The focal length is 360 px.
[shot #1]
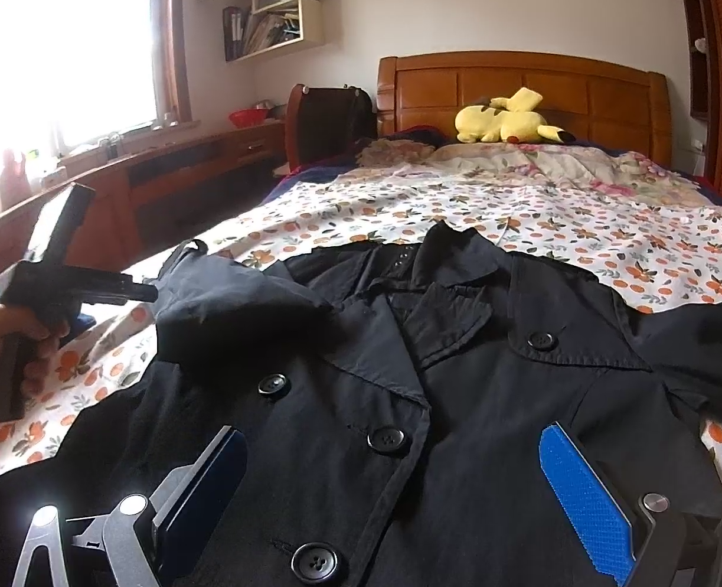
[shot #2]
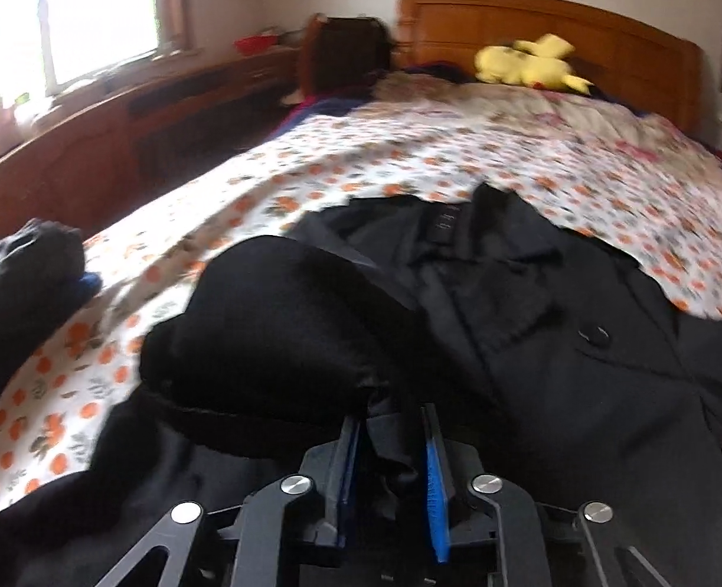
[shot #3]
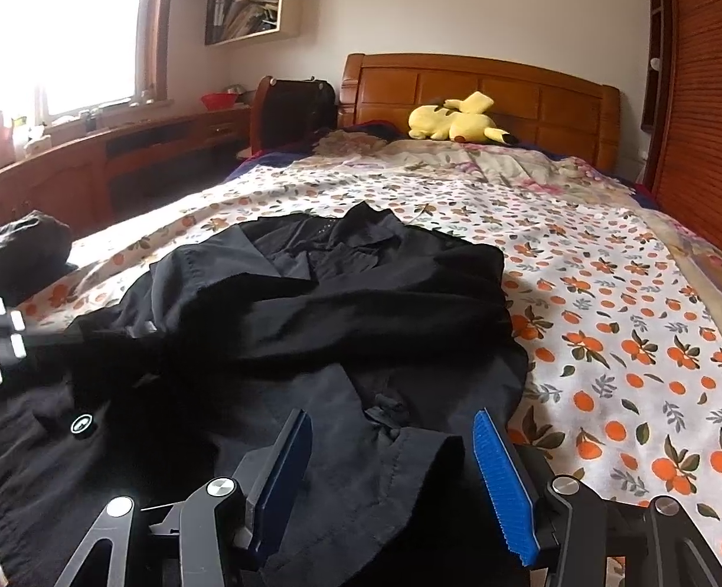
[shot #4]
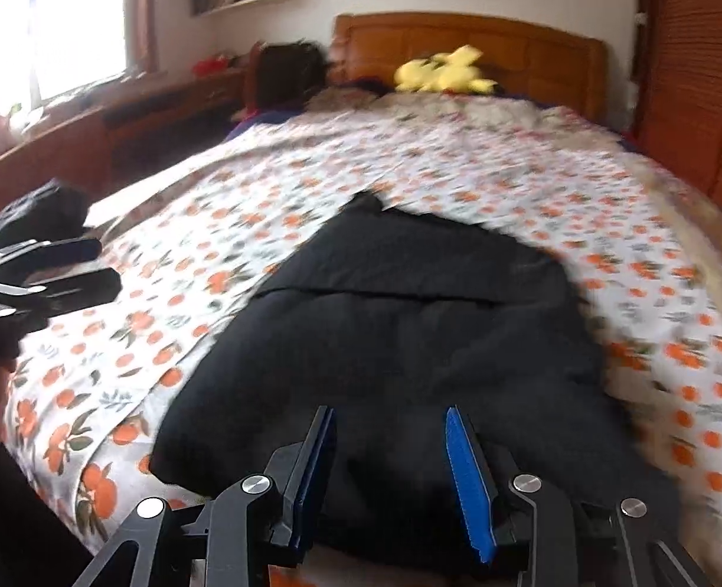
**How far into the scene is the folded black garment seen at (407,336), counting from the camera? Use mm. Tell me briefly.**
Looks like 195 millimeters.

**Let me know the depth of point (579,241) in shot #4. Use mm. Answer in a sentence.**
It's about 434 millimeters away.

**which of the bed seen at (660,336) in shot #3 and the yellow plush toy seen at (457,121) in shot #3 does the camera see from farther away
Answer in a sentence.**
That's the yellow plush toy.

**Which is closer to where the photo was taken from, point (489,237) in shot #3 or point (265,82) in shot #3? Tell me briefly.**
Going with point (489,237) in shot #3.

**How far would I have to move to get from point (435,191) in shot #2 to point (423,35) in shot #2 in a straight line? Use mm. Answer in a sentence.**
My estimate is 1433 millimeters.

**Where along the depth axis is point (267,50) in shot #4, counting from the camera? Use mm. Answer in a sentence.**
The camera is 1188 millimeters from point (267,50) in shot #4.

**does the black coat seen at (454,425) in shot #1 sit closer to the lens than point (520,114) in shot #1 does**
yes

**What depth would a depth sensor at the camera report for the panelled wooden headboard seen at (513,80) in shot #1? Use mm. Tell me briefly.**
Close to 1415 millimeters.

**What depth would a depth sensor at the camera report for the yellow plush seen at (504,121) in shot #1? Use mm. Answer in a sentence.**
It's roughly 1352 millimeters from the lens.

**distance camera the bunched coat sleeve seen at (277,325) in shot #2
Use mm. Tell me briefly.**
Somewhere near 119 millimeters.

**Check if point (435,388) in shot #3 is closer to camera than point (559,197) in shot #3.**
yes

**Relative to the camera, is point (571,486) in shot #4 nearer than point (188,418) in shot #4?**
yes

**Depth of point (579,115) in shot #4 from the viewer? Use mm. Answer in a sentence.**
I'd estimate 1337 millimeters.

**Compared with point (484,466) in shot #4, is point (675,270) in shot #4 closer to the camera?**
no

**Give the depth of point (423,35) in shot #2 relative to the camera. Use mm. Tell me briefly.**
1420 millimeters or so.

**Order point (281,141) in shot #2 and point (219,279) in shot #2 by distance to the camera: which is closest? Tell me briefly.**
Point (219,279) in shot #2.

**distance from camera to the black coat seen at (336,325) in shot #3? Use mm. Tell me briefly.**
Estimated at 297 millimeters.

